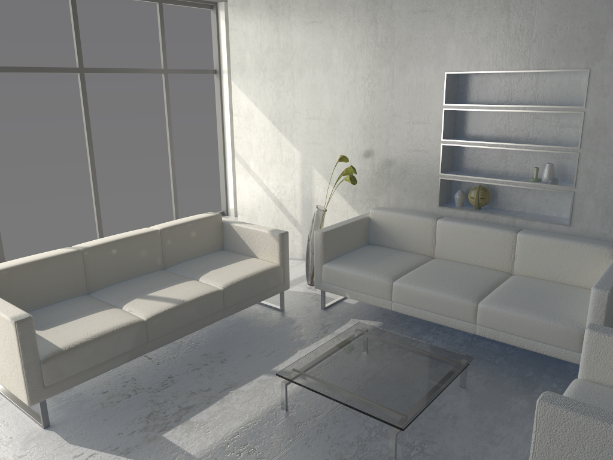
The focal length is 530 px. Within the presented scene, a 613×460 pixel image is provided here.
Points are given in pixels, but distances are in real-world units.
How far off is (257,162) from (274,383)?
267 cm

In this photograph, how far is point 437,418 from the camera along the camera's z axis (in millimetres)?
2631

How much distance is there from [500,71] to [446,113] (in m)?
0.48

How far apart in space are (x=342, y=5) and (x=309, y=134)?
1.08 m

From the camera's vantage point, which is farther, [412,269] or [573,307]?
[412,269]

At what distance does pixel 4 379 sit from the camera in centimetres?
263

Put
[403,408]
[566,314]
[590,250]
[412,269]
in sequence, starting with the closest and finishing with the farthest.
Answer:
[403,408], [566,314], [590,250], [412,269]

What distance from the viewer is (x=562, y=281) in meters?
3.35

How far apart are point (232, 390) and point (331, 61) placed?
2.76m

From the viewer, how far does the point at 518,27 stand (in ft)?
11.2

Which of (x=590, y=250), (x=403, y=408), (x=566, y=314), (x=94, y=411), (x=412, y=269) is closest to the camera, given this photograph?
(x=403, y=408)

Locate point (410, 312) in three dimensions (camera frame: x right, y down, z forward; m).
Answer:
(0.67, 0.53, 3.41)

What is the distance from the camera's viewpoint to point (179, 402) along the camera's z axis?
279 cm

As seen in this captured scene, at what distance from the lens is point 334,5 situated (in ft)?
13.9

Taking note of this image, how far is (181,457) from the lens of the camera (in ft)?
7.79

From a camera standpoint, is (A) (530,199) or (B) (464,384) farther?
(A) (530,199)

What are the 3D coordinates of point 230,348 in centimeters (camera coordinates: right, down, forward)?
(-48, 75, 335)

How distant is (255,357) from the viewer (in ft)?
10.6

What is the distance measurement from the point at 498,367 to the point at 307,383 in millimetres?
1216

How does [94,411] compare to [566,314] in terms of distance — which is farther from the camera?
[566,314]

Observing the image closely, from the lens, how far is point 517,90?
12.2 ft

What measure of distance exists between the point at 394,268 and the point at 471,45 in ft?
5.29

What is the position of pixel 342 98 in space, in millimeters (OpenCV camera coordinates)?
(298, -1082, 4370)
